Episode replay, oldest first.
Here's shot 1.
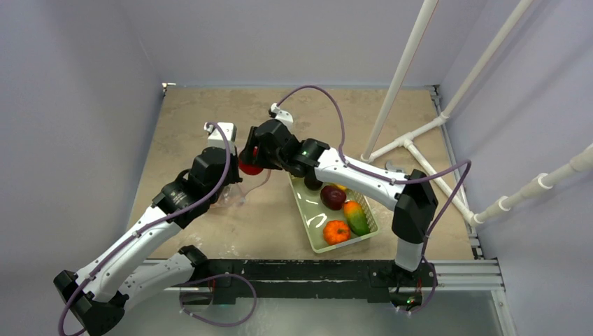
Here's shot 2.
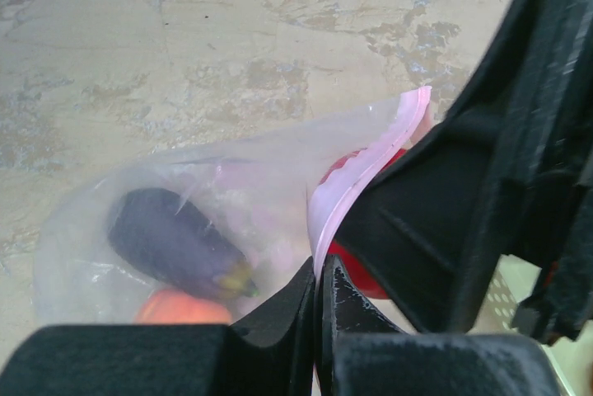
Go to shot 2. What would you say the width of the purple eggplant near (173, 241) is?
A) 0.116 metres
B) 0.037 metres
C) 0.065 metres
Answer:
C
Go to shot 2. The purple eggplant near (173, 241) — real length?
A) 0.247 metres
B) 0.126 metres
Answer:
B
